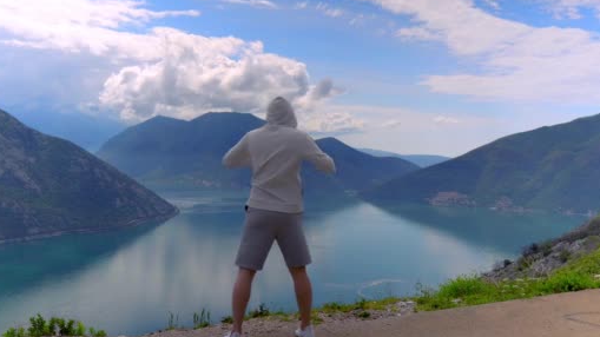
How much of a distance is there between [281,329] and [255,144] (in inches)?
81.5

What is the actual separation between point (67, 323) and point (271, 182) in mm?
2831

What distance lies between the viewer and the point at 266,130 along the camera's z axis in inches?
157

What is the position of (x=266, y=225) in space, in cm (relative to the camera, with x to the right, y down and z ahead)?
(-26, 45, 382)

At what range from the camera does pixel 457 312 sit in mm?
4829

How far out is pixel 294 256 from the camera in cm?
388

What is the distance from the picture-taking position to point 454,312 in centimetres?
484

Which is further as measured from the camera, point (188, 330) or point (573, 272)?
point (573, 272)

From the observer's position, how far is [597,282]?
5.77m

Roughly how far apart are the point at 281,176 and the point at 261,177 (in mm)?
168

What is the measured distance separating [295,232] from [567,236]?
44.3 m

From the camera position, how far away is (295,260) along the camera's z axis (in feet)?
12.7

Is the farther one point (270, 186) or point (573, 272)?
point (573, 272)

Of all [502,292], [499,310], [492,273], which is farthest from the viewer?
[492,273]

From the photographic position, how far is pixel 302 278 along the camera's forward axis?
13.0 feet

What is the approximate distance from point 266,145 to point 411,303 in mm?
3271

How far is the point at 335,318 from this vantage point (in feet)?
17.3

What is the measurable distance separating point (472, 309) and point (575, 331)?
0.98 metres

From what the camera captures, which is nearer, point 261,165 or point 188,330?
point 261,165

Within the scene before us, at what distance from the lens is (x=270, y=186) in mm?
3855

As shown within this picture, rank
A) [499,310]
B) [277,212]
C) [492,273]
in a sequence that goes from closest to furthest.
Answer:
[277,212]
[499,310]
[492,273]

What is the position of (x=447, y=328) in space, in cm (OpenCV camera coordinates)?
(133, 145, 435)

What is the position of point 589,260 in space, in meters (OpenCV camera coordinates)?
(5.15, 1.64, 8.50)
